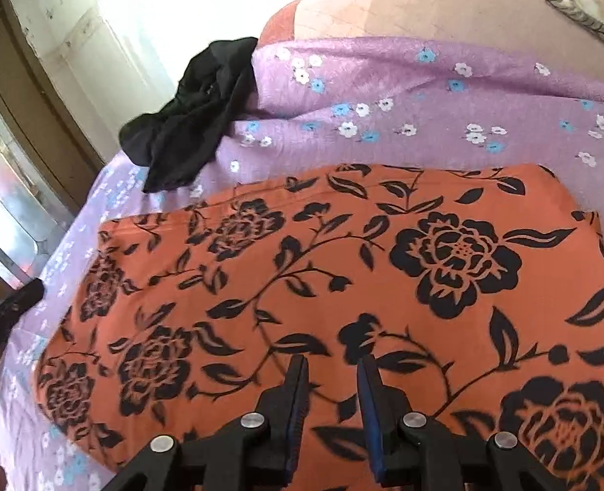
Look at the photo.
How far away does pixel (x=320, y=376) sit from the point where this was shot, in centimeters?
13.9 centimeters

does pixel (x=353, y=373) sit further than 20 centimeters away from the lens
No

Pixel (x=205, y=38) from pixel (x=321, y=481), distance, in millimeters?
901 millimeters

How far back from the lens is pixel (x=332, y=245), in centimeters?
18.9 centimeters

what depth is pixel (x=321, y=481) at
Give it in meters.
0.099 meters

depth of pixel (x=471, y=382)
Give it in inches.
4.3 inches

